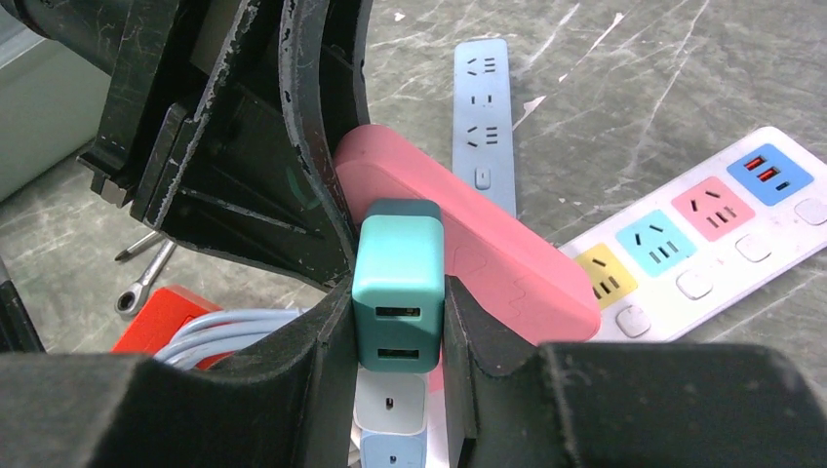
Q1. Hey, can you tell me if the plug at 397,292 is narrower than 5 centimetres? Format: JSON
A1. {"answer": true}

Q2. From the camera's view, to reach the plug, which way must the white power strip at 728,226 travel horizontally? Format: JSON
A2. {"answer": "left"}

Q3. So to get the white power strip at 728,226 to the plug, are we moving it closer to the camera or farther from the camera? Format: JSON
A3. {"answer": "closer"}

Q4. Going from the plug at 397,292 to the light blue power strip at 484,143, what are the camera-frame left/right, up/down and forward/back distances? [centimetres] Use signs: + is right and down and forward. Format: JSON
A4. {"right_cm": 5.3, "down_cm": -8.1, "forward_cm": 19.6}

